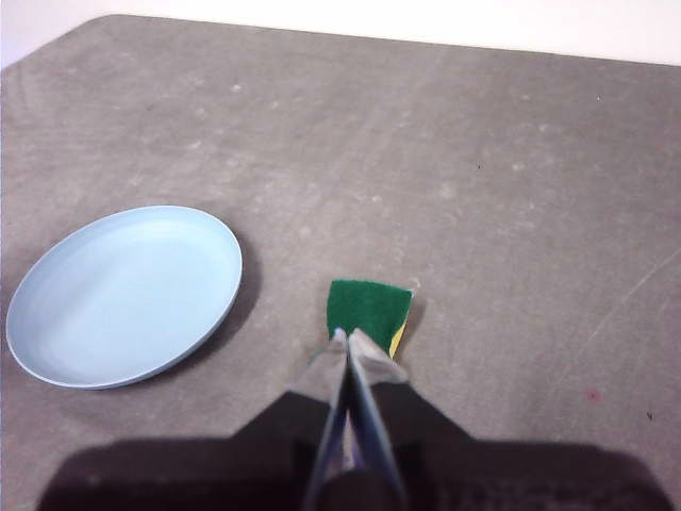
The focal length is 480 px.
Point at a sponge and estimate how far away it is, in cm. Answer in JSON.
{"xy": [375, 308], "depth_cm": 36.9}
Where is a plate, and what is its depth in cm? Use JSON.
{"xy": [131, 292], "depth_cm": 44.0}
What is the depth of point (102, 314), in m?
0.424
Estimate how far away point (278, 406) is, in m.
0.090
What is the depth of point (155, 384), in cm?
38.0
